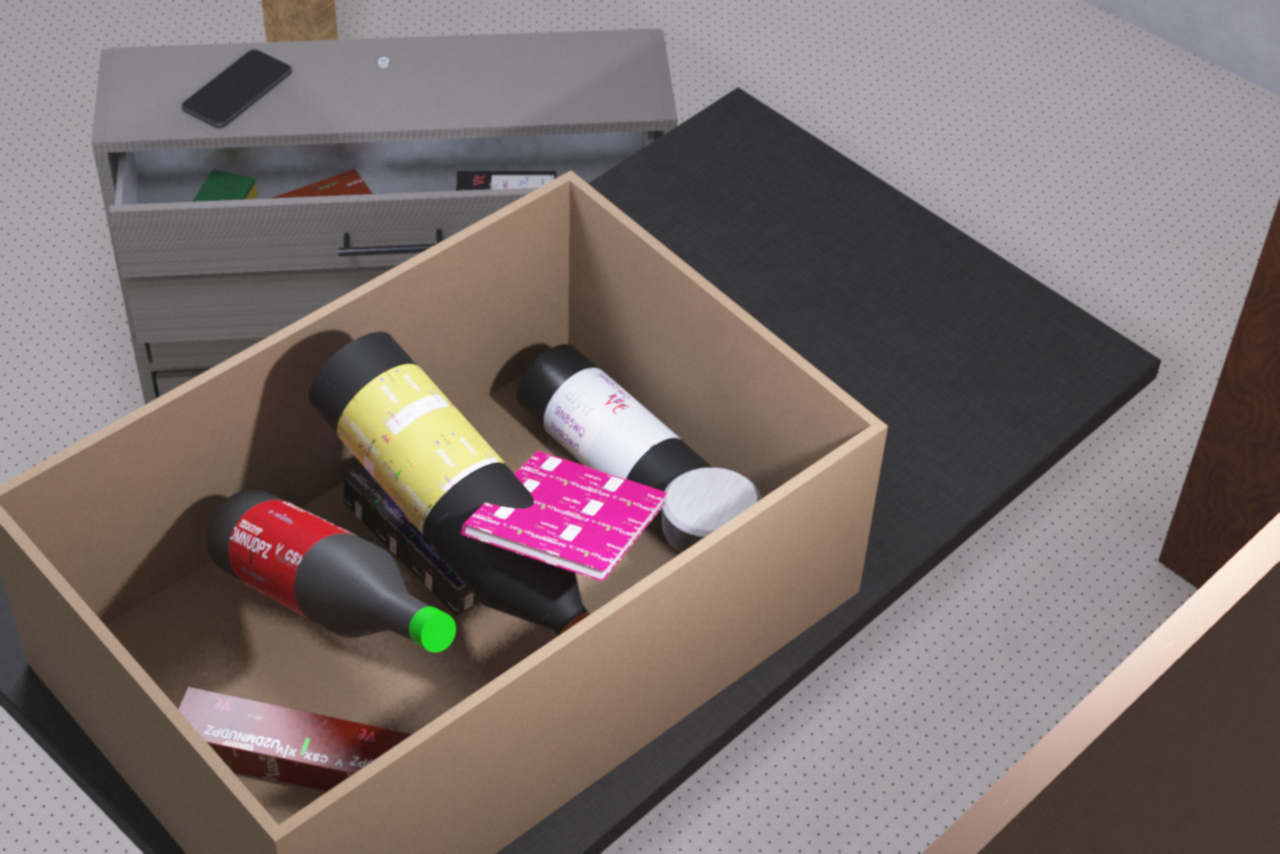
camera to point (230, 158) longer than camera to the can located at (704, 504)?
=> yep
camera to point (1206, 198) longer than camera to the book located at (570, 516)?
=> yep
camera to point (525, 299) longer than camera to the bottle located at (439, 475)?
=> yep
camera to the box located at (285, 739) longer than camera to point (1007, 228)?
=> nope
